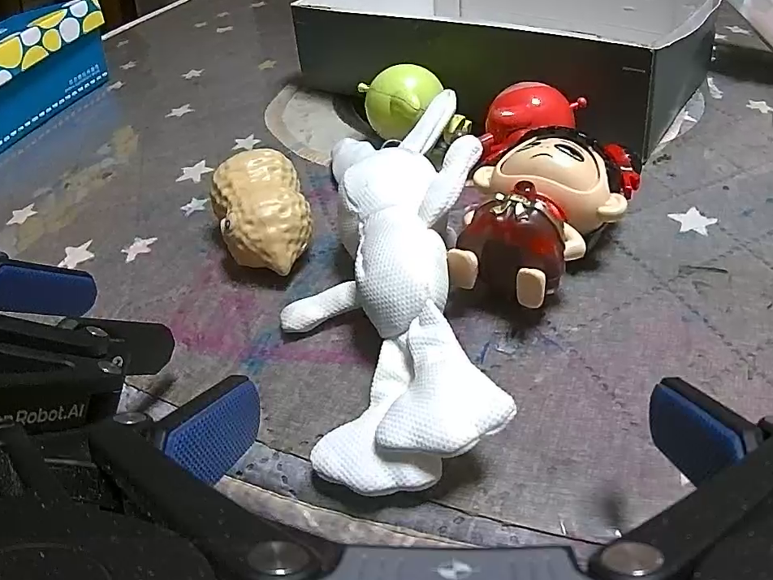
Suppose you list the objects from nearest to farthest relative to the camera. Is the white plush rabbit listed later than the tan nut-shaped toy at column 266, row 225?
no

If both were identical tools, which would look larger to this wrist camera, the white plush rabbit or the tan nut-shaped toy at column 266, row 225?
the white plush rabbit

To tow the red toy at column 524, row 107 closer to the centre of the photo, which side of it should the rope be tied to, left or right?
left

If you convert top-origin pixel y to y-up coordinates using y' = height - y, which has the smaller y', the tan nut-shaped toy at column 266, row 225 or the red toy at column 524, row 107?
the tan nut-shaped toy

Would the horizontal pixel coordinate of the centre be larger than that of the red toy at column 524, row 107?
no

